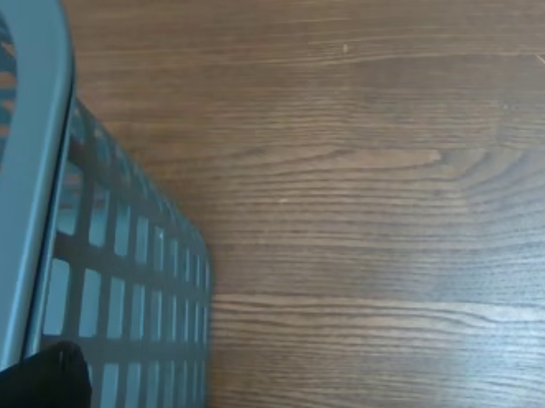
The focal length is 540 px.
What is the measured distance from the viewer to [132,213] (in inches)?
11.04

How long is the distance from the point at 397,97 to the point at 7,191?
1.121 ft

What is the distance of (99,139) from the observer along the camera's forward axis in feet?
0.812

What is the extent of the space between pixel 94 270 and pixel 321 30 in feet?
1.075

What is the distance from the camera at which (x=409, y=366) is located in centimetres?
38.6

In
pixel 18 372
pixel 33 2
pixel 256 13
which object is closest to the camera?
pixel 18 372

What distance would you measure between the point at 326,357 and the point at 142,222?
18.7 centimetres

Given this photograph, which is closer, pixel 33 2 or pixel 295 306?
pixel 33 2

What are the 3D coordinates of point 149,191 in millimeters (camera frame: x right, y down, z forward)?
(-65, -7, 303)

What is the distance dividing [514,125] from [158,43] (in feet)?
1.095

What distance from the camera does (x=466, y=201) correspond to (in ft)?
1.334

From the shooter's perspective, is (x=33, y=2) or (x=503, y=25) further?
(x=503, y=25)

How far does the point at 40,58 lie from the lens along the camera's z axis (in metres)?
0.181

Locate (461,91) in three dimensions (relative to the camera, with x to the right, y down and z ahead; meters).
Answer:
(0.160, -0.096, 0.432)

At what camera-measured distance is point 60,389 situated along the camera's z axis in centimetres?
8.9

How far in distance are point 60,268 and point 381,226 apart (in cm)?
26.1

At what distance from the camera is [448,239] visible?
1.320 feet

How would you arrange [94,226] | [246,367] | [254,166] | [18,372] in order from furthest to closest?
[254,166], [246,367], [94,226], [18,372]

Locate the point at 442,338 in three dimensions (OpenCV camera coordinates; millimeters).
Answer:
(126, 100, 385)

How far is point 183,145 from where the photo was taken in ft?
1.590

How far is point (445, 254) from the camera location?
40.0 centimetres

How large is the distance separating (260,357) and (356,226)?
0.407ft

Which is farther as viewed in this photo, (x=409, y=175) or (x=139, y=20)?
(x=139, y=20)
